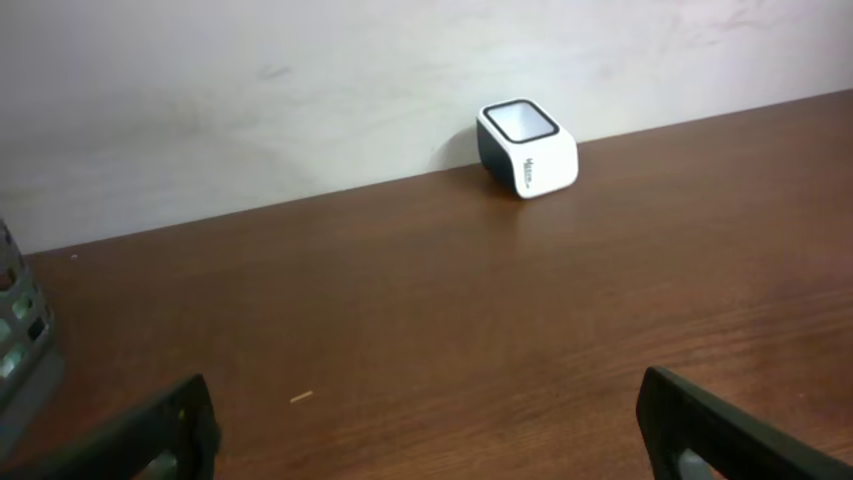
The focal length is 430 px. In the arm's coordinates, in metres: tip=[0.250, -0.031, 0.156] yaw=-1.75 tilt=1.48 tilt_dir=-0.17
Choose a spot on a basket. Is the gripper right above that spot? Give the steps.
Basket: pixel (20, 339)
Going straight down, the gripper lands: below the picture
Error right in the picture ~ -0.322 m
Error up in the picture ~ 0.174 m
Picture right, in the arm's axes = (cos(yaw), sin(yaw)) = (cos(-1.75), sin(-1.75)) = (-0.178, -0.984)
Picture up, in the arm's axes = (-sin(yaw), cos(yaw)) = (0.984, -0.178)
Move = error right * picture right + error up * picture up = -0.322 * (-0.178, -0.984) + 0.174 * (0.984, -0.178) = (0.229, 0.286) m
Goal = tip + move = (0.250, -0.031) + (0.229, 0.286) = (0.479, 0.255) m
Distance to move = sqrt(0.229**2 + 0.286**2) = 0.366 m
Lined up (within 0.02 m)? 0.366 >= 0.02, so no
